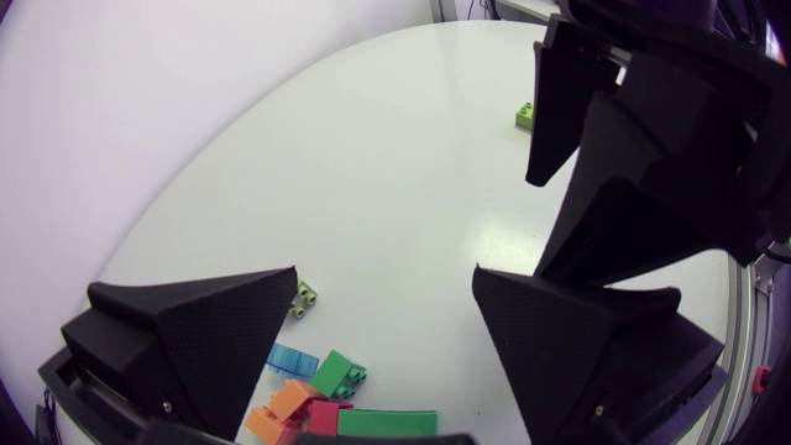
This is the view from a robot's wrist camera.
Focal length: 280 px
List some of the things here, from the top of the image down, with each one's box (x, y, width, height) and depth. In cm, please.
1. lime green toy brick: [515, 103, 19, 28], 30.1 cm
2. lime green toy brick: [289, 278, 29, 41], 22.4 cm
3. translucent blue toy brick: [267, 344, 52, 37], 17.2 cm
4. lime green toy brick: [309, 350, 58, 49], 16.0 cm
5. orange toy brick: [268, 379, 56, 43], 15.1 cm
6. red toy brick: [307, 400, 46, 36], 14.2 cm
7. green toy brick: [337, 409, 101, 29], 13.4 cm

